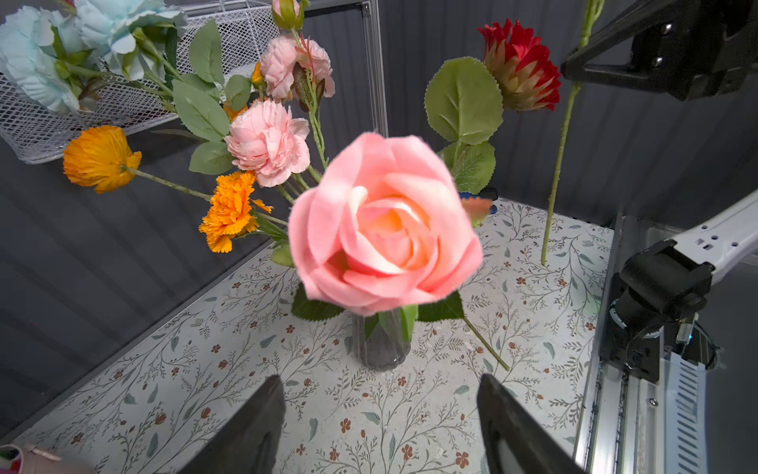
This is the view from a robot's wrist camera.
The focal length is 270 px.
When shrinking the frame from the right edge only, which survives the crop longest, the rose seen at x=267, y=145 or the green leaf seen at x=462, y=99?
(A) the green leaf (B) the rose
Answer: B
If the image were rotated by 180 degrees, would the green leaf lie to the right or left of the rose seen at x=267, y=145?
(A) left (B) right
Answer: A
